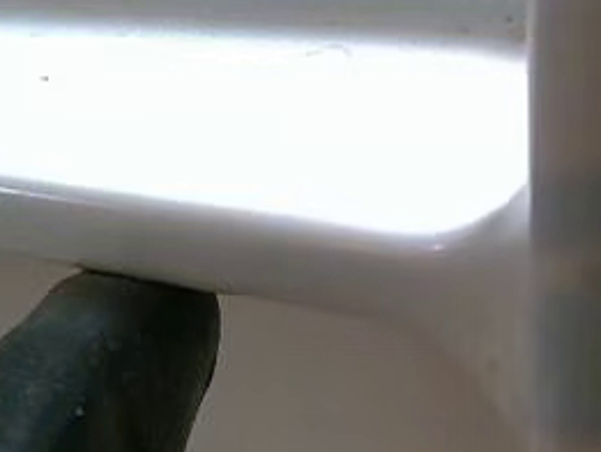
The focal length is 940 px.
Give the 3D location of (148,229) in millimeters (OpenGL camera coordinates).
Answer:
(-13, 0, -87)

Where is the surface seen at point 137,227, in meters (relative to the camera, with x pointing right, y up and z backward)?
(-0.015, 0.000, -0.088)

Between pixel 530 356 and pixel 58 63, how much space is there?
77 mm

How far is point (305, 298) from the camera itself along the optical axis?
0.08 m

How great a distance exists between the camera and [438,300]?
79mm

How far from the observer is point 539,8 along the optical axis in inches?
2.46

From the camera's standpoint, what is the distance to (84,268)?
0.302 ft

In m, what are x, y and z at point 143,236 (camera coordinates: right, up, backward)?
(-0.014, -0.001, -0.087)

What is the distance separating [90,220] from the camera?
0.292 ft

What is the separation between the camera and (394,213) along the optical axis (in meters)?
0.08

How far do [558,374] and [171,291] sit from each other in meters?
0.04

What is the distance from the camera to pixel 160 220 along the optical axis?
87 mm

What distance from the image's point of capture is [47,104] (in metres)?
0.11

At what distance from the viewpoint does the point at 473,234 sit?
0.07m
